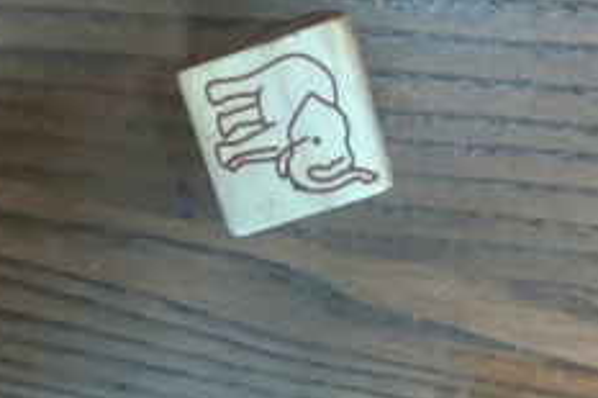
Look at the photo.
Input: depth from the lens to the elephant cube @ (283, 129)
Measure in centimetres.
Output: 13.9 centimetres.
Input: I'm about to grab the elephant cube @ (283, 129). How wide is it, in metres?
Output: 0.029 metres.
